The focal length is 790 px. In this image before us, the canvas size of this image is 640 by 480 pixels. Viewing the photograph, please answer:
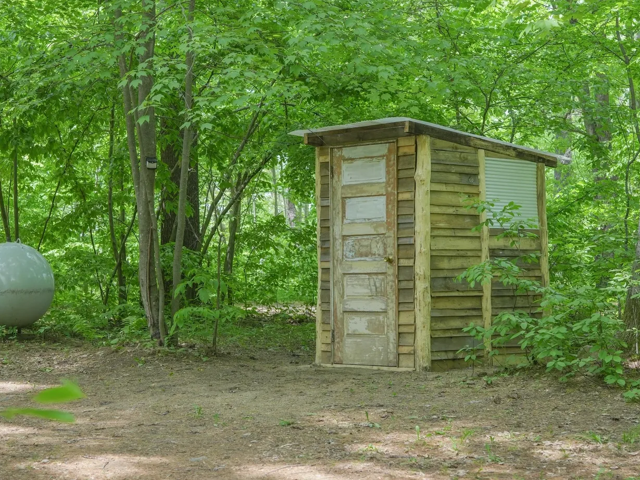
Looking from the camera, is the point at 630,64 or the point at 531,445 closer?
the point at 531,445

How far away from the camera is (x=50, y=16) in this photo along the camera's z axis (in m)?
11.4

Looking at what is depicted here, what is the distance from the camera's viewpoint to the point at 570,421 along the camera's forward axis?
5.42m

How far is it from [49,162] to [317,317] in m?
5.80

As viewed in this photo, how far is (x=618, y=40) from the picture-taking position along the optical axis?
10530mm

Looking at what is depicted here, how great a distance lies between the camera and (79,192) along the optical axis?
36.7ft

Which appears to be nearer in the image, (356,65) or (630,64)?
(356,65)

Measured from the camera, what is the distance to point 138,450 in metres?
4.70

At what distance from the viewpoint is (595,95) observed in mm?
13278

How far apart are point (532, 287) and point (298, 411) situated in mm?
2409

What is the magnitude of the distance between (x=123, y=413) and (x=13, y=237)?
23.8 feet

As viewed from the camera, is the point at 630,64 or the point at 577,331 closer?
the point at 577,331

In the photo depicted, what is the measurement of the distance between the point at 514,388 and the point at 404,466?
2493mm

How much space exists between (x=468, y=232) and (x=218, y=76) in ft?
10.1

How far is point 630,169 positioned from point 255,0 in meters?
5.86

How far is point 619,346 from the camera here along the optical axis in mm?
6621

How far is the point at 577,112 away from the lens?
14.5 m

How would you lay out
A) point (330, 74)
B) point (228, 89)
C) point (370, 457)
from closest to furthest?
point (370, 457), point (228, 89), point (330, 74)

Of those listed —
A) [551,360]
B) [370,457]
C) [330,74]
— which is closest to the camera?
[370,457]

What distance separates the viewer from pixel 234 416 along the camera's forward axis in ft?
18.9

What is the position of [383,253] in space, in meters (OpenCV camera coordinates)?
(0.65, 0.14, 8.26)

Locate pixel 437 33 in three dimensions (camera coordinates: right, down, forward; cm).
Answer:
(152, -270, 1045)

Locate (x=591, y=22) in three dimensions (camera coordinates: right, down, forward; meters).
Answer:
(3.61, -2.89, 10.78)
